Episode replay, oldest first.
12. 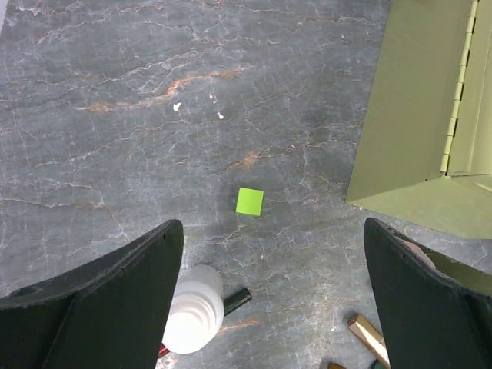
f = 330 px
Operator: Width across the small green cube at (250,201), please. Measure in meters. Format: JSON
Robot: {"value_m": 0.025}
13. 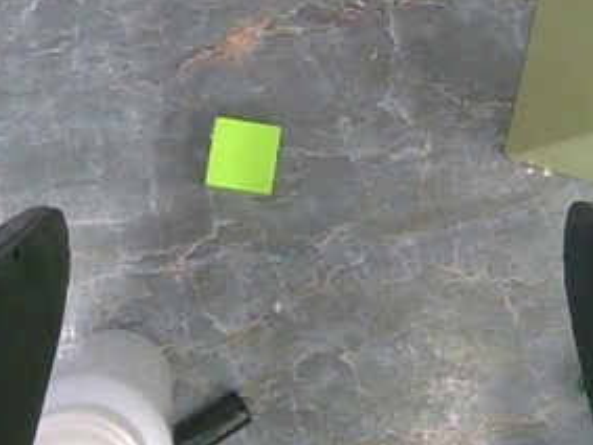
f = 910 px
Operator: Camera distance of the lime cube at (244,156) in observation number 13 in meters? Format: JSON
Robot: {"value_m": 0.328}
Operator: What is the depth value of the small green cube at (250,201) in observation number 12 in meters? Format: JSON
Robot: {"value_m": 0.329}
